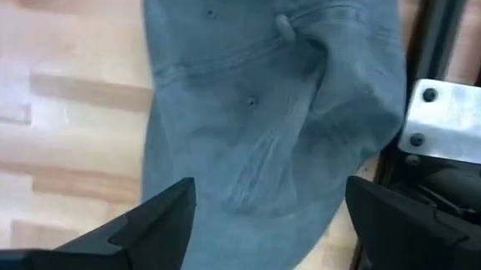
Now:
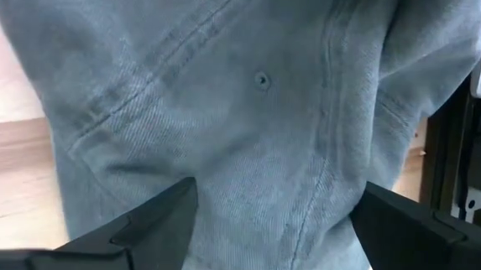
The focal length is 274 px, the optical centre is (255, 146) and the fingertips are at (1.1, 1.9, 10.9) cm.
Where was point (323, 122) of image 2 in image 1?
[272, 132]
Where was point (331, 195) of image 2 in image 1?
[259, 175]
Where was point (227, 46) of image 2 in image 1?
[237, 77]
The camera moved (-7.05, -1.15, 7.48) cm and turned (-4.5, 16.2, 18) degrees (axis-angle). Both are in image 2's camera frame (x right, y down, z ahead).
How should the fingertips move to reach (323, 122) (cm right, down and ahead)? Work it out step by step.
Same point in image 1: (272, 132)
Lens distortion: small
Without the rotation = (272, 132) rotated by (4.5, -16.2, -18) degrees = (186, 118)
Shift in x = 186 - 323 = -137 px
Pixels from centre = 186 - 255 = -69 px
Depth = (focal length * move right - pixels from centre * move ahead) / shift = (274 * (-7.05) - (-69) * 7.48) / (-137) = (-1931.7 - (-516.12)) / (-137) = -1415.58 / (-137) = 10.3 cm
Right of the camera = (x - centre x) * depth / focal length = (323 - 255) * 10.3 / 274 = 2.6 cm
Down from the camera = (y - centre y) * depth / focal length = (122 - 146) * 10.3 / 274 = -0.9 cm
From the fingertips = (right, down, depth) - fingertips = (2.6, -0.9, 10.3) - (1.1, 1.9, 10.9) = (1.5, -2.8, -0.6) cm
Between the fingers? no
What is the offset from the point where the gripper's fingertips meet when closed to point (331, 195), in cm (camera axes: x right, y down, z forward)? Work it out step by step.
Same point in image 1: (259, 175)
Lens distortion: small
Without the rotation = (259, 175) rotated by (4.5, -16.2, -18) degrees = (187, 164)
Shift in x = 187 - 331 = -144 px
Pixels from centre = 187 - 255 = -68 px
Depth = (focal length * move right - pixels from centre * move ahead) / shift = (274 * (-7.05) - (-68) * 7.48) / (-144) = (-1931.7 - (-508.64)) / (-144) = -1423.06 / (-144) = 9.9 cm
Right of the camera = (x - centre x) * depth / focal length = (331 - 255) * 9.9 / 274 = 2.7 cm
Down from the camera = (y - centre y) * depth / focal length = (195 - 146) * 9.9 / 274 = 1.8 cm
From the fingertips = (right, down, depth) - fingertips = (2.7, 1.8, 9.9) - (1.1, 1.9, 10.9) = (1.6, -0.1, -1.0) cm
Between the fingers? yes
